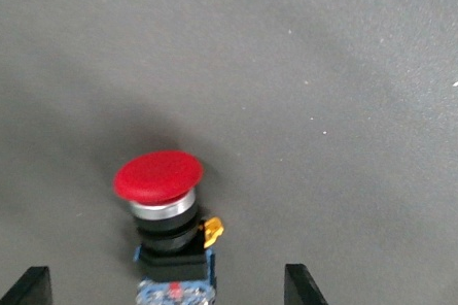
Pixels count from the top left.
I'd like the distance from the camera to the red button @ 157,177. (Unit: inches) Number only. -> 7
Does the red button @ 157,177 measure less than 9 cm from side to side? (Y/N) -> Y.
